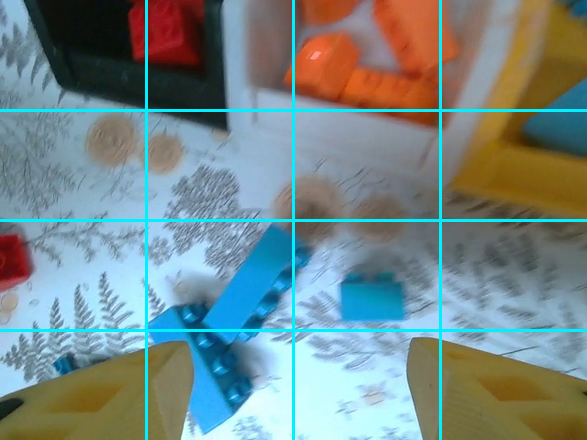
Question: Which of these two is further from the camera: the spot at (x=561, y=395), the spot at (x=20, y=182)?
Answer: the spot at (x=20, y=182)

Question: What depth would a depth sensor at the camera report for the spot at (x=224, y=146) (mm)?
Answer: 233 mm

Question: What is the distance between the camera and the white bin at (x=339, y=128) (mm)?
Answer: 181 mm

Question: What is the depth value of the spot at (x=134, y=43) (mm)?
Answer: 208 mm

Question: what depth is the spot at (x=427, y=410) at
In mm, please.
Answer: 82 mm

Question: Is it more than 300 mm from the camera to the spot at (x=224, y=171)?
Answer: no

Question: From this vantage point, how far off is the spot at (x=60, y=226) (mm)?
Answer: 243 mm

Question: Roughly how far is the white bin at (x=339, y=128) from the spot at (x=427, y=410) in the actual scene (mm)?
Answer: 134 mm

